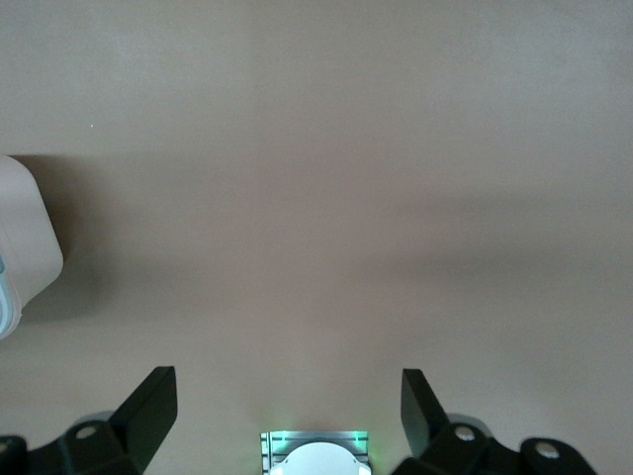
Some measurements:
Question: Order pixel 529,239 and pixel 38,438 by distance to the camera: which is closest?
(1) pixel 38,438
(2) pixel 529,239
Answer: 2

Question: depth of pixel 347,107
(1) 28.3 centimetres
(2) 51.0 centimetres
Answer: 2

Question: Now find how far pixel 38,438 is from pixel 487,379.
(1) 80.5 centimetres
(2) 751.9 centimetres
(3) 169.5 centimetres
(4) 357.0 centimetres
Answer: 1

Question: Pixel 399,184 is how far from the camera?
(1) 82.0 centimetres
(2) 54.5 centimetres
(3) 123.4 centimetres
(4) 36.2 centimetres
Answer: 2

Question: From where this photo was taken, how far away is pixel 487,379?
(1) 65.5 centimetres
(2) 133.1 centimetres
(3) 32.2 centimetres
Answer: 1

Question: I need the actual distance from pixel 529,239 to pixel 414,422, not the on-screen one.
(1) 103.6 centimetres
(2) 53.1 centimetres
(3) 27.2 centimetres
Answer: 2

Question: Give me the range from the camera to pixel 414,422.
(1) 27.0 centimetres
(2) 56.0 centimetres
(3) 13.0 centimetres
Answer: 3

